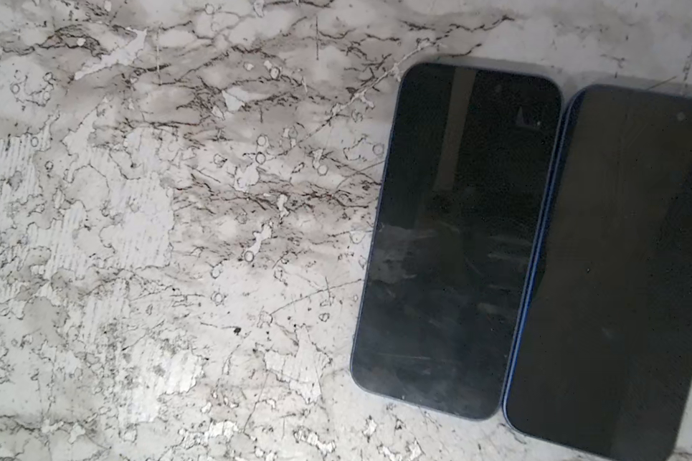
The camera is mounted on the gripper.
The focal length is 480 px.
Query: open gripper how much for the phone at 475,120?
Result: Probably around 7.0 cm.
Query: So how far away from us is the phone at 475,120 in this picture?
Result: Around 21.4 cm.
